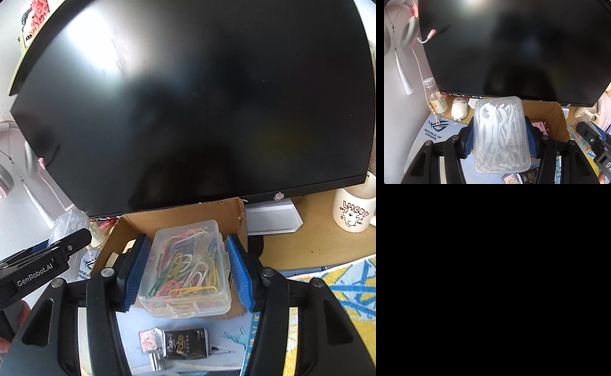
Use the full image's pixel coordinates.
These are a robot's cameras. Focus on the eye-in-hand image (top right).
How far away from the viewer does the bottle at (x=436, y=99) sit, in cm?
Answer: Roughly 28.3 centimetres.
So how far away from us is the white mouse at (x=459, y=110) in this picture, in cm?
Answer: Its depth is about 31.9 centimetres.
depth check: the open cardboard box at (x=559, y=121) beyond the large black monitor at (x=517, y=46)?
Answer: Yes.
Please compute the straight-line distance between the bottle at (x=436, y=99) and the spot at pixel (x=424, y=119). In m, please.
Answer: My estimate is 0.137 metres.
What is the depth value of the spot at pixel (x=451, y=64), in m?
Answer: 0.211 metres, roughly.
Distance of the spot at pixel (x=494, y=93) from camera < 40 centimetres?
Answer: Yes.
